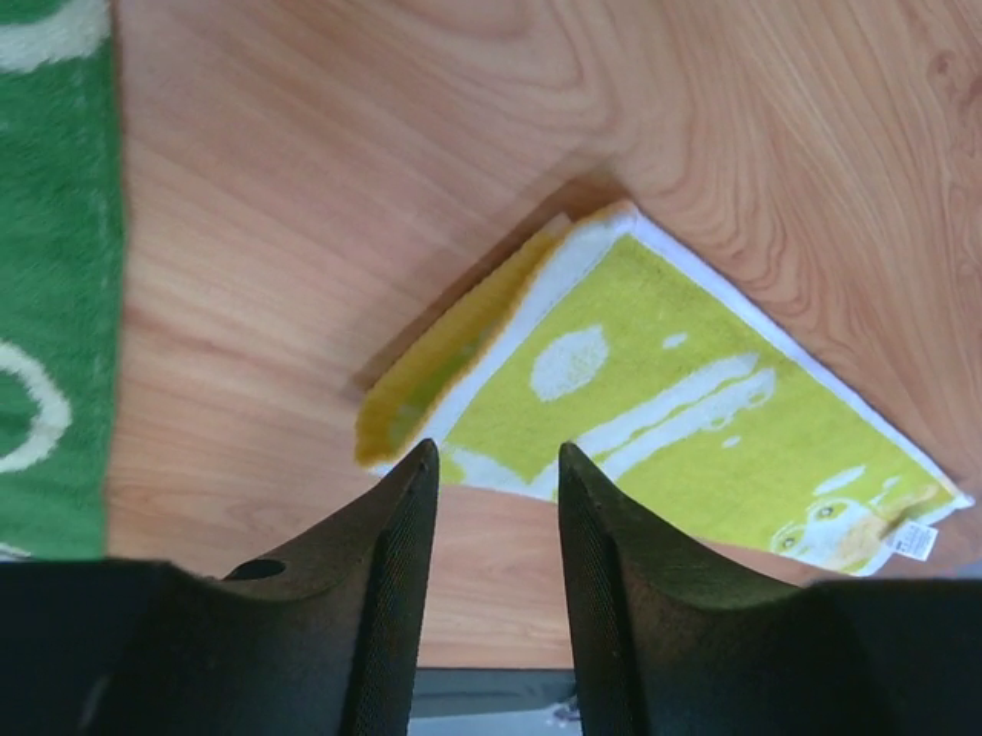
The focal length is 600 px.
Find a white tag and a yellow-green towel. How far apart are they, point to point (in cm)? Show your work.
White tag: pixel (912, 540), depth ≈ 46.1 cm
Yellow-green towel: pixel (605, 341), depth ≈ 21.4 cm
Gap in the image plane ≈ 31.7 cm
Depth gap = 46.1 − 21.4 = 24.7 cm
Distance = √(gap in the image plane² + depth gap²) = √(31.7² + 24.7²) = 40.2 cm
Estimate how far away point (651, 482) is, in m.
0.31
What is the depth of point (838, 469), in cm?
36.5
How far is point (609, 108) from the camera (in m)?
0.15
